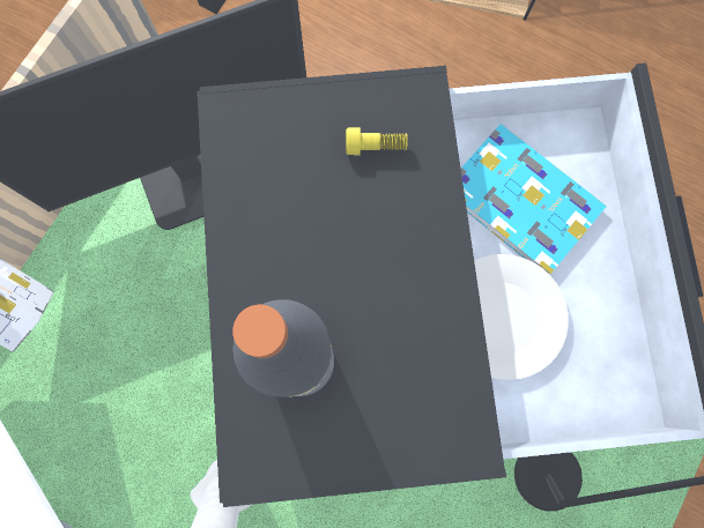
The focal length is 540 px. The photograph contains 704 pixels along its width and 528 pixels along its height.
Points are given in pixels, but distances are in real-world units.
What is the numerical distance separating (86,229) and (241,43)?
0.581 meters

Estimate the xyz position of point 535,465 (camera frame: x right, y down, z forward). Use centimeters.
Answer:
(36.1, 39.6, 105.1)

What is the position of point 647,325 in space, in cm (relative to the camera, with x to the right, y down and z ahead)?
(38.6, 8.0, 70.9)

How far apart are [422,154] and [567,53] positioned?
1638 millimetres

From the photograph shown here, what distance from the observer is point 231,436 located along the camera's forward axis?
1.908ft

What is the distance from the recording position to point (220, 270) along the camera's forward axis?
625 millimetres

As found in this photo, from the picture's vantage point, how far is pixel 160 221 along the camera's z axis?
1.167 m

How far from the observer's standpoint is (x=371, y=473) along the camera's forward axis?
22.63 inches

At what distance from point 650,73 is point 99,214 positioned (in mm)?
1897

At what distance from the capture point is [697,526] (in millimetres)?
1635

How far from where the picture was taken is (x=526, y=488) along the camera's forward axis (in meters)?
1.041

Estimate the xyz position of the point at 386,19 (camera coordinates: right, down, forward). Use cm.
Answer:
(12.6, -89.0, 203.4)

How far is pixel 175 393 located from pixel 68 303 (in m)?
0.299

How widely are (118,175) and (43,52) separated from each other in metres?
0.230

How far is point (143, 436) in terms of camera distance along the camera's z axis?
1070mm

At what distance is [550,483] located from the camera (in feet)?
3.170

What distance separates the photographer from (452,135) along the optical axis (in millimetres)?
669

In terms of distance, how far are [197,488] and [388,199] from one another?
63.9 cm
